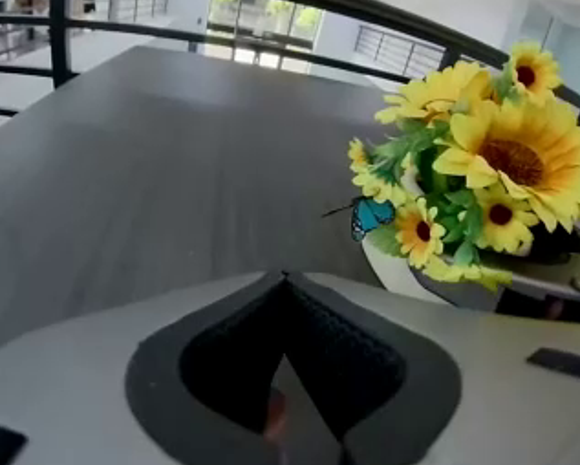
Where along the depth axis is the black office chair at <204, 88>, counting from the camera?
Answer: I can't answer that: there isn't a black office chair in the photo.
Is point <337, 262> nearer the camera than point <291, 174> is?
Answer: yes
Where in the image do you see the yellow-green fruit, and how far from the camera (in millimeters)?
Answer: I can't answer that: there isn't a yellow-green fruit in the photo.
